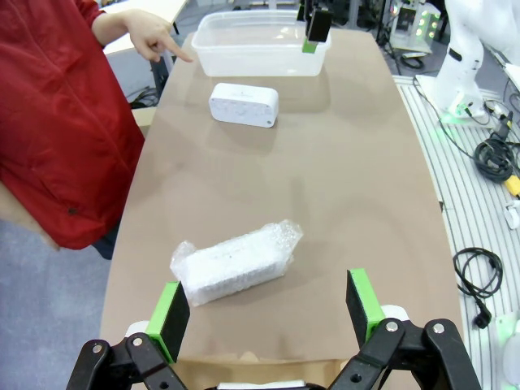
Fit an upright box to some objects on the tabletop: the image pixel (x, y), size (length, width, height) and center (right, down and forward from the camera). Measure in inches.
1. bubble wrapped white box: [236, 264], [7.0, 3.0, 3.3], [-1.1, 3.9, 16.4] in
2. white rectangular box: [239, 104], [5.4, 2.0, 2.8], [-1.2, -7.1, 23.3] in

